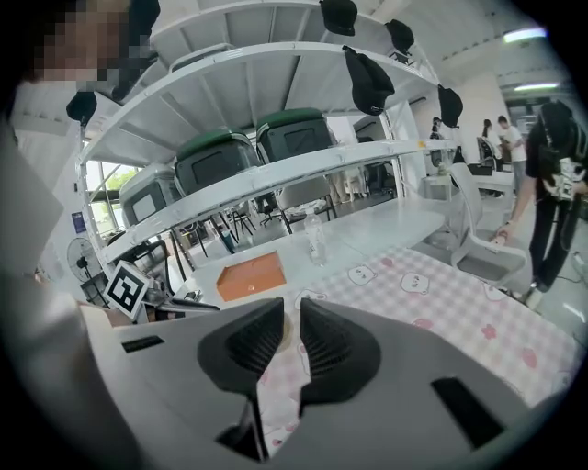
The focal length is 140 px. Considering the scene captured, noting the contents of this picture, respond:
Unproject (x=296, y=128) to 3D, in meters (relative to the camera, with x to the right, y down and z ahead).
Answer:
(0.004, -0.382, 0.447)

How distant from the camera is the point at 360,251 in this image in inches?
21.10

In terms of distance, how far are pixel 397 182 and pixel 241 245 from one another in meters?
2.818

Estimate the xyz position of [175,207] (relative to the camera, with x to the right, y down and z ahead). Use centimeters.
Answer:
(-31.2, -6.1, 29.3)

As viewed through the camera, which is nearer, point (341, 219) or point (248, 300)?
point (248, 300)

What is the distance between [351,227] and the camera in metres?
0.816

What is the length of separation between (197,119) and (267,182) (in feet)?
1.993

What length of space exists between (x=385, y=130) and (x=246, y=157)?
4.562 feet

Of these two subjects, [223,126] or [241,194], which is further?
[223,126]

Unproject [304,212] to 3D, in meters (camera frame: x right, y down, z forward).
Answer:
(0.081, -0.164, 1.196)

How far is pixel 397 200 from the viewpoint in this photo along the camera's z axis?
3.552 ft

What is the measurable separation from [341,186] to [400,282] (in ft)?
11.668

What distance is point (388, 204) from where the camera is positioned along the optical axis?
1050 millimetres

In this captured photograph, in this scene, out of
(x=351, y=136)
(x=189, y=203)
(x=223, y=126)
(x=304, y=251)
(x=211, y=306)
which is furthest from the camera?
(x=351, y=136)

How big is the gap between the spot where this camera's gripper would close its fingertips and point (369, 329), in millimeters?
67

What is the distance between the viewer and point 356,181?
3116 millimetres

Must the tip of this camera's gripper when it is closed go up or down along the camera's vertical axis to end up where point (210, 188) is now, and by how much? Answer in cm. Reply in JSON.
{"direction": "up", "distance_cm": 15.9}

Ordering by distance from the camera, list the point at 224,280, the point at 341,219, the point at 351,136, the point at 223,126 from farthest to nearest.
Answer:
the point at 351,136, the point at 341,219, the point at 224,280, the point at 223,126

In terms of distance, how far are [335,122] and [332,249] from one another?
3655 mm

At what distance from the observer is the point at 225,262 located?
32.28 inches

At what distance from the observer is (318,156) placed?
343 millimetres

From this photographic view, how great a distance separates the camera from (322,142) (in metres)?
0.476

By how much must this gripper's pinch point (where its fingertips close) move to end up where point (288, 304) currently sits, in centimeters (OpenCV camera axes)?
(-1.5, 16.6, 27.8)

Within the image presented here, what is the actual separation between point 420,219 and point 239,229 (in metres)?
3.487

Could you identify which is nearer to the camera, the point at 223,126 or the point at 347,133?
the point at 223,126

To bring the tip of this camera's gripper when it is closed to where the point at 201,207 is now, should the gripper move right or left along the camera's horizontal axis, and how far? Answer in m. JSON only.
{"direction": "left", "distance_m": 0.231}

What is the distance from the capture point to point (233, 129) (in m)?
0.379
